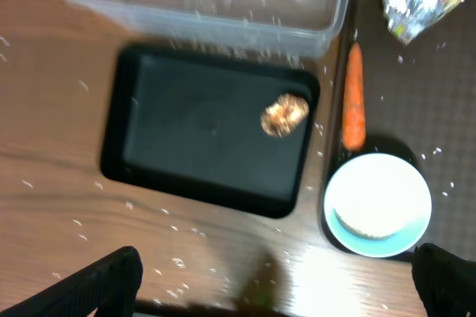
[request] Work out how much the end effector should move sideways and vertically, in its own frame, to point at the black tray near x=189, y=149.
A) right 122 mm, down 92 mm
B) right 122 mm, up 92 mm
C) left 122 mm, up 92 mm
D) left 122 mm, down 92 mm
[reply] D
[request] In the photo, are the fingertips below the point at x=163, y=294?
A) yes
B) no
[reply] B
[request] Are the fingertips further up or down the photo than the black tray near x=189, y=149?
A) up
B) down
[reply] B
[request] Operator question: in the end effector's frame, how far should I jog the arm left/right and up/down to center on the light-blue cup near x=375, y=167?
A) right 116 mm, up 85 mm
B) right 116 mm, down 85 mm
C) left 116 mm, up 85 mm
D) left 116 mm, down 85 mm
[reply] B
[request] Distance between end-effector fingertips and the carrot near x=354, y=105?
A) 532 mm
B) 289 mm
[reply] B
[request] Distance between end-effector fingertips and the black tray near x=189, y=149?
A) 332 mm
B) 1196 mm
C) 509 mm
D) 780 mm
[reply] A
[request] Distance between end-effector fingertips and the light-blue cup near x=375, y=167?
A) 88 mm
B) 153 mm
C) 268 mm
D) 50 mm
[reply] C
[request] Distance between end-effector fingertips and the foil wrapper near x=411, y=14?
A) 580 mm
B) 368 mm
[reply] B
